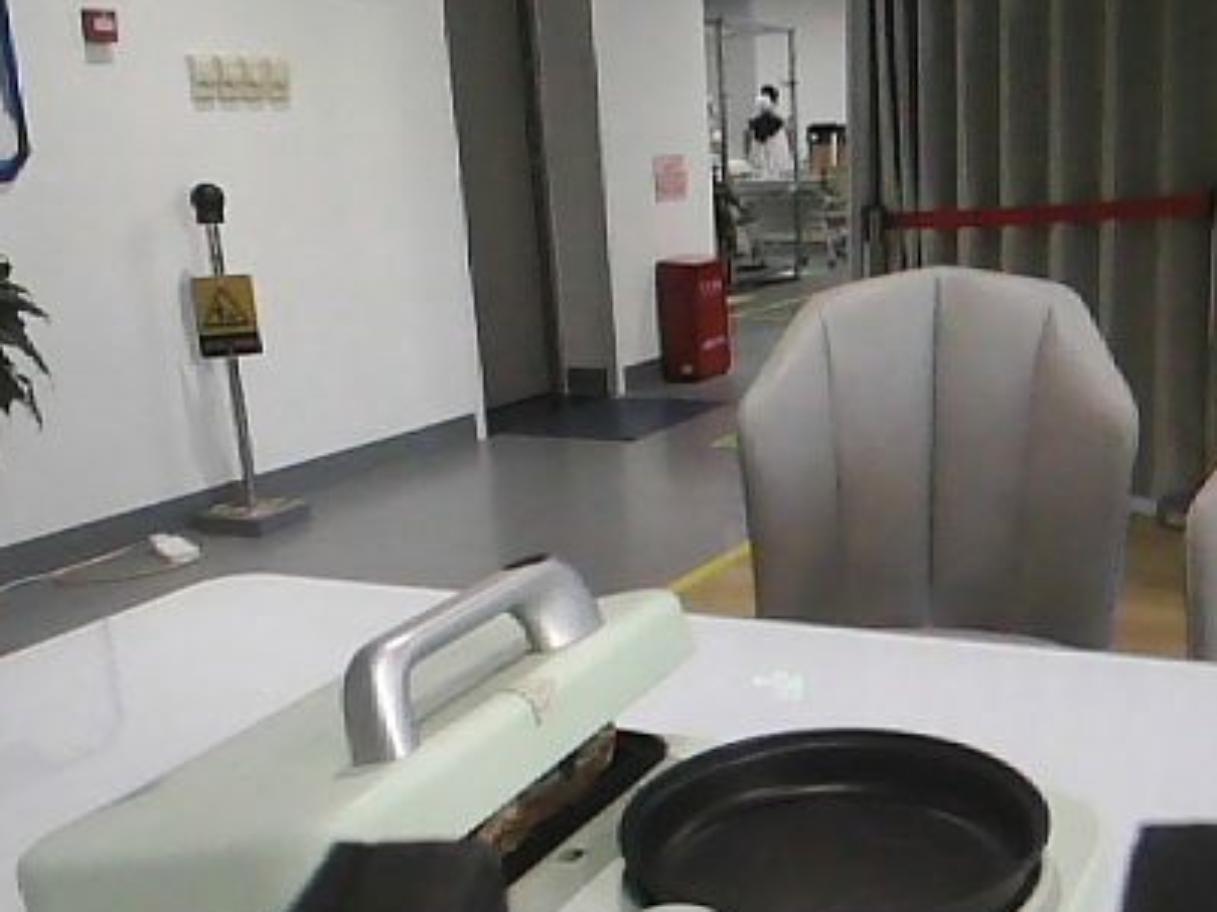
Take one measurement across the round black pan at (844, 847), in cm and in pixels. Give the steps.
Actual size ≈ 15.6 cm
Edges: (623, 847), (1043, 847)
Size in pixels = 1043 - 623 = 420 px
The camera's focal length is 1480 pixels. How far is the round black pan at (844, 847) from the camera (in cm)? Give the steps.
Depth = focal length · actual size / size in pixels = 1480 · 15.6 / 420 = 55.0 cm
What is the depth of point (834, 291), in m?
1.915
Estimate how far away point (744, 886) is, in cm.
55.8
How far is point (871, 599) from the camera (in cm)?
191.3
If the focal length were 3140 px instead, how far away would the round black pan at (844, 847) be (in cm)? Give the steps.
Depth = focal length · actual size / size in pixels = 3140 · 15.6 / 420 = 116.6 cm
